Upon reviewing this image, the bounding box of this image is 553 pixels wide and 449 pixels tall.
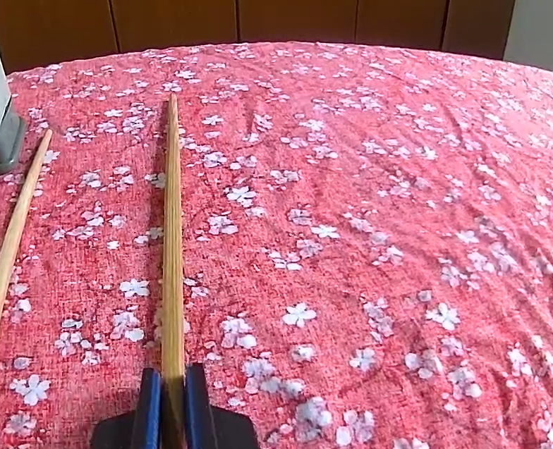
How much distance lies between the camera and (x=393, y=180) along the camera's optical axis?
21.7 cm

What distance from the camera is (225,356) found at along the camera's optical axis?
0.450ft

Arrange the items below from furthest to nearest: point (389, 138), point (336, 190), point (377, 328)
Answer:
1. point (389, 138)
2. point (336, 190)
3. point (377, 328)

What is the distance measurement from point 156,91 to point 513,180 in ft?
0.752

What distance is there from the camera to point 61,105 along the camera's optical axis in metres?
0.253

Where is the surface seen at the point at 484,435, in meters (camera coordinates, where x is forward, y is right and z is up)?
(0.121, 0.074, -0.066)

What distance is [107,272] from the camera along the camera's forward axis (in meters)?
0.158

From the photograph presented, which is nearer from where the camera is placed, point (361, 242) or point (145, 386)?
point (145, 386)

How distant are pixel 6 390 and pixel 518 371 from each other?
18.4 centimetres

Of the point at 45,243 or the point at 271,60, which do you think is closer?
the point at 45,243

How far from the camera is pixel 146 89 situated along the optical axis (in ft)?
0.885

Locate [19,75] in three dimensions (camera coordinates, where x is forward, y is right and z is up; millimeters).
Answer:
(290, -196, 127)

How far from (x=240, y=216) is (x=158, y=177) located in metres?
0.047

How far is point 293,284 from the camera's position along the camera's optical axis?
0.162m

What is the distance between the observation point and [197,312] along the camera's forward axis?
0.149 meters

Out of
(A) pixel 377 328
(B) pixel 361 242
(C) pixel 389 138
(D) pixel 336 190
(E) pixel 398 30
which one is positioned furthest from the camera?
(E) pixel 398 30

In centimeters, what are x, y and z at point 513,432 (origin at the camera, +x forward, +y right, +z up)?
(12.4, 8.8, -6.7)

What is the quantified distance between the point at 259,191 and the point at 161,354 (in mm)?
93

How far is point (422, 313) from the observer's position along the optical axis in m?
0.157

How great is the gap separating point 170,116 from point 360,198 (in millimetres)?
117

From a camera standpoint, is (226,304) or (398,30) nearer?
(226,304)

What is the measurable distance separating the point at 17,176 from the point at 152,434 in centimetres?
17.5

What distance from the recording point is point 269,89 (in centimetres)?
27.7
